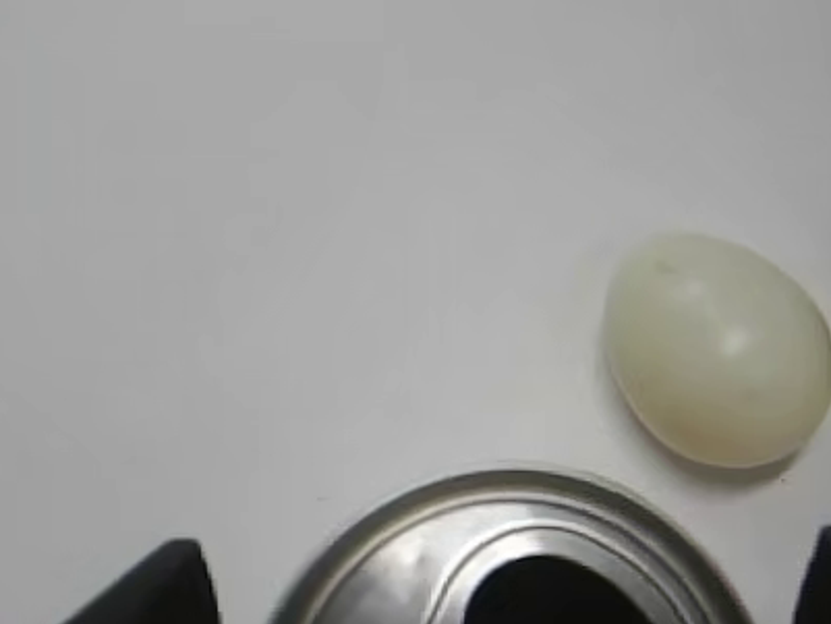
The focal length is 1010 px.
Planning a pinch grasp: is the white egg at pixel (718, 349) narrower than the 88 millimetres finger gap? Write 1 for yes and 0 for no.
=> 1
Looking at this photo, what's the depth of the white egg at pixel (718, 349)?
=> Around 18.9 centimetres.
